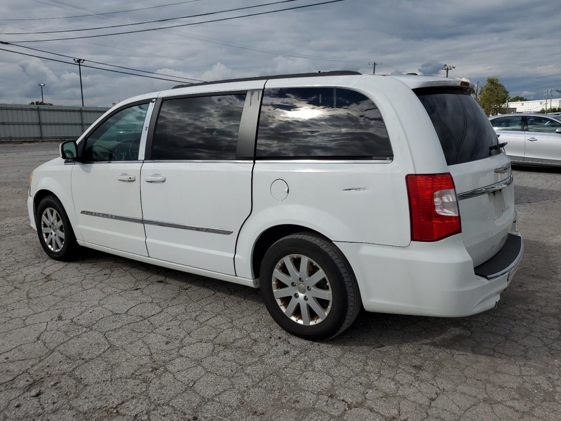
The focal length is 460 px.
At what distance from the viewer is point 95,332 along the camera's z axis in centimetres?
344

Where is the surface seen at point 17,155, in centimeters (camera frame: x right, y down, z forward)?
(-1203, -251, 2098)

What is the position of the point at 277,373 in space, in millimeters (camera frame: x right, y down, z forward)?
(-18, 1017, 2889)

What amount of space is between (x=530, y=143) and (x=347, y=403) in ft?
38.6

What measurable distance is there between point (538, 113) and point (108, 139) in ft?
40.8

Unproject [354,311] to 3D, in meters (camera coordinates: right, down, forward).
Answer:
(0.49, 0.67, 3.08)

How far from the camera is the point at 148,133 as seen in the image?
4107 mm

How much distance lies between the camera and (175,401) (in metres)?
2.61

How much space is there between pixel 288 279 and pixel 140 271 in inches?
86.3

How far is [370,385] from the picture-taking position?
275 centimetres

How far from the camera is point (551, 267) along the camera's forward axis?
4796 millimetres

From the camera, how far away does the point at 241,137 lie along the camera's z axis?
3494mm

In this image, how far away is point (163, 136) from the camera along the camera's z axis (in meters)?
4.01

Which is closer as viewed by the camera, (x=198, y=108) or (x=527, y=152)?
(x=198, y=108)

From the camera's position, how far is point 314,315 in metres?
3.23

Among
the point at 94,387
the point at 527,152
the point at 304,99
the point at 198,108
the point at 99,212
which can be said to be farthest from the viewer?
the point at 527,152

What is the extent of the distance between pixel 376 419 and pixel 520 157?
38.7 ft

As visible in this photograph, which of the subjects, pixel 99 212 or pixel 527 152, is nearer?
pixel 99 212

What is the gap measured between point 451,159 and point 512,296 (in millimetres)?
1802

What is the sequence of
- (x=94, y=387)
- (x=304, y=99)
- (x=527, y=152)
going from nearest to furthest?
(x=94, y=387) < (x=304, y=99) < (x=527, y=152)

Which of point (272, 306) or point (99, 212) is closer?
point (272, 306)

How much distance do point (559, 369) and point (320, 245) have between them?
165 cm

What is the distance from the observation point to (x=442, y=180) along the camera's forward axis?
2769 millimetres
